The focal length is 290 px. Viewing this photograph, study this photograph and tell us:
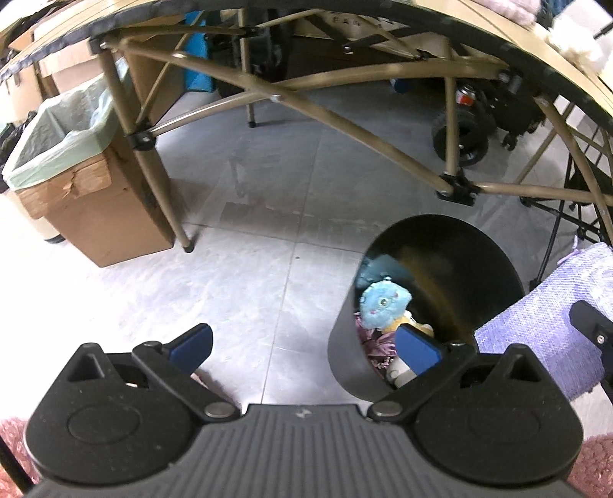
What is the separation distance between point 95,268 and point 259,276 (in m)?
0.413

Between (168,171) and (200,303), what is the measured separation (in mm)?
395

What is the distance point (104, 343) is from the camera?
18.72 inches

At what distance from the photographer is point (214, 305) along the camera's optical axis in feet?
1.750

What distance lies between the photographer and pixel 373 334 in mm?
483

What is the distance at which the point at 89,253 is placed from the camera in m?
0.492

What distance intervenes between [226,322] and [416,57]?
678 millimetres

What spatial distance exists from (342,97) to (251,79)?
0.786 meters

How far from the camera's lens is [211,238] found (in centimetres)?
60.0

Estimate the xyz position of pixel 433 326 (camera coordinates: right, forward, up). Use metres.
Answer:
(0.234, 0.477, -0.130)

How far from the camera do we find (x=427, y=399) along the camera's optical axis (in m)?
0.062

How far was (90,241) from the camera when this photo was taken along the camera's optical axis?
1.518 ft

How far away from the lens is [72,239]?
0.431 meters

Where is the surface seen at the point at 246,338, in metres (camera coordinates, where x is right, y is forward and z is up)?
(-0.109, 0.508, -0.152)

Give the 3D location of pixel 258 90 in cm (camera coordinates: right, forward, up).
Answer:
(-4.1, 22.1, 14.6)

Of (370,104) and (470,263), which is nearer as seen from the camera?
(470,263)

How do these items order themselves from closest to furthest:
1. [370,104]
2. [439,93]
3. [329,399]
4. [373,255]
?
[373,255], [329,399], [370,104], [439,93]

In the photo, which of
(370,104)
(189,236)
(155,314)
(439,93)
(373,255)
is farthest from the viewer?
(439,93)

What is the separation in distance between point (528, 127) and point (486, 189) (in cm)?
82.7

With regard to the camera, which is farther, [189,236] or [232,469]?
[189,236]

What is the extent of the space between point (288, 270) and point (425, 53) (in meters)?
0.566

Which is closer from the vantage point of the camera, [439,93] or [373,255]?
[373,255]

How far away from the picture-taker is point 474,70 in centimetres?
16.4
